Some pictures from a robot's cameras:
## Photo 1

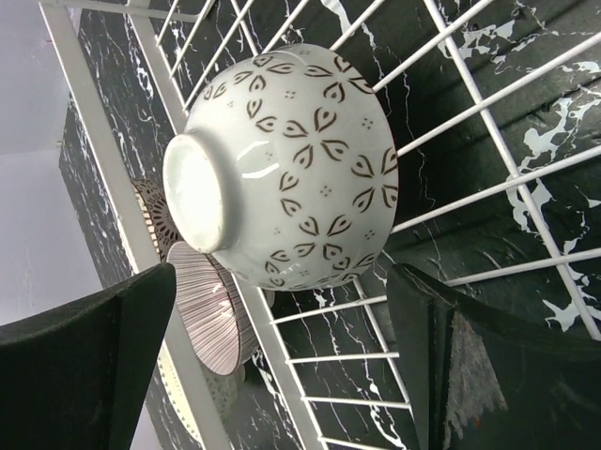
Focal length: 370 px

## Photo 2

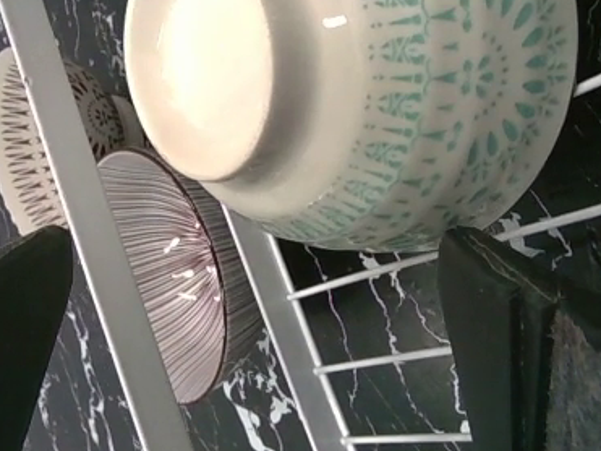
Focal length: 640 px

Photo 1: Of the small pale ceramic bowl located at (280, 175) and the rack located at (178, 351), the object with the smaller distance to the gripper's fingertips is the small pale ceramic bowl.
